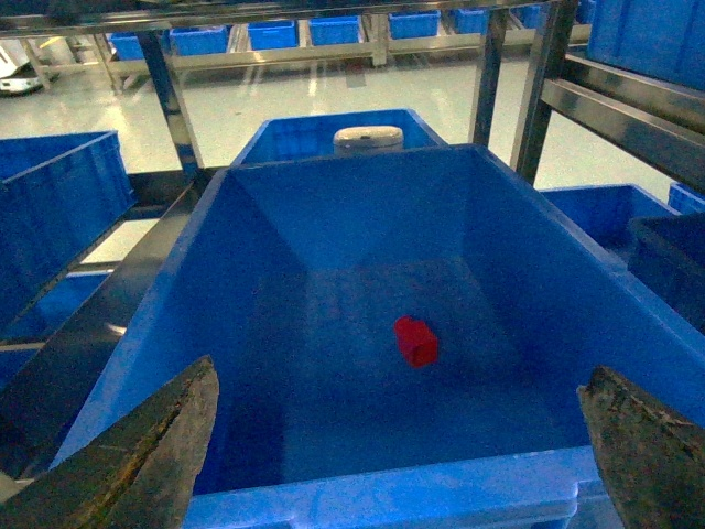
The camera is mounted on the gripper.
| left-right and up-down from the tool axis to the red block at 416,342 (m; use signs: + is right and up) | 0.05, -0.23 |
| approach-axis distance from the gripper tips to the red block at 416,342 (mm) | 300 |
